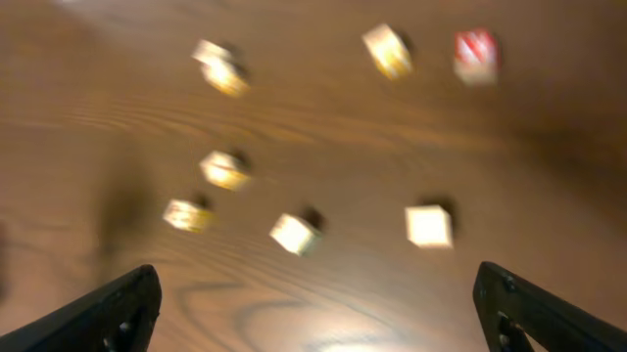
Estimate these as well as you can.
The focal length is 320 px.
Operator: Teleop here, how wide is the whitish block at (427,218) so I can set the jaws? I need it in cm. Roughly is fine.
Robot: 4 cm
Operator: Say the depth of the pale cube at (186,215). I need it in cm. Roughly is fine.
Robot: 40 cm
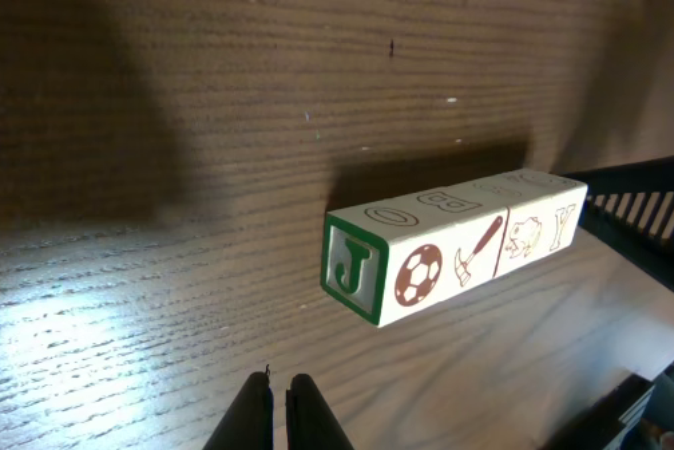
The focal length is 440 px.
Operator: Say the depth of the whitish block at (417,245). I need it in cm. Roughly is fine.
Robot: 13 cm
